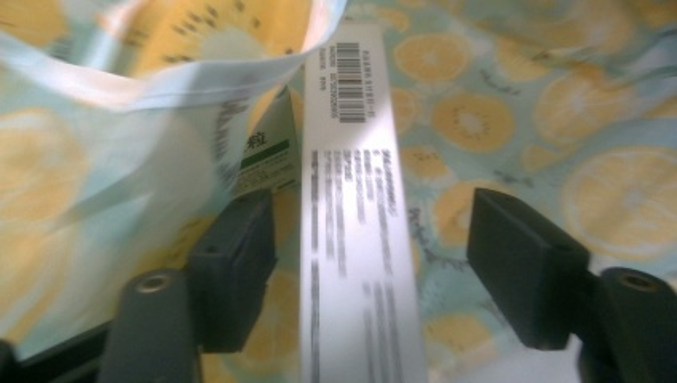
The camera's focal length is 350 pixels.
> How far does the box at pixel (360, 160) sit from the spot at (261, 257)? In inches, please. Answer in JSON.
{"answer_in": 1.7}
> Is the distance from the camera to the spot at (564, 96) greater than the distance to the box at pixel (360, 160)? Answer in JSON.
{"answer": true}
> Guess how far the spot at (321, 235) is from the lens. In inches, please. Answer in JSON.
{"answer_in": 3.8}
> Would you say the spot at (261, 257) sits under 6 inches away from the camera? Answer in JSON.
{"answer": true}
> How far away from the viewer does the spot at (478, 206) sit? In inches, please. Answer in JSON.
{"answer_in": 3.8}
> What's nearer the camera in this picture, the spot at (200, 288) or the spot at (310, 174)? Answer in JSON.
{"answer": "spot at (200, 288)"}
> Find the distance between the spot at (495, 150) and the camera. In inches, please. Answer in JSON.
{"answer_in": 7.7}
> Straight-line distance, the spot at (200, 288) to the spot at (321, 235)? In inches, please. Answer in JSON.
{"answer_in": 1.5}
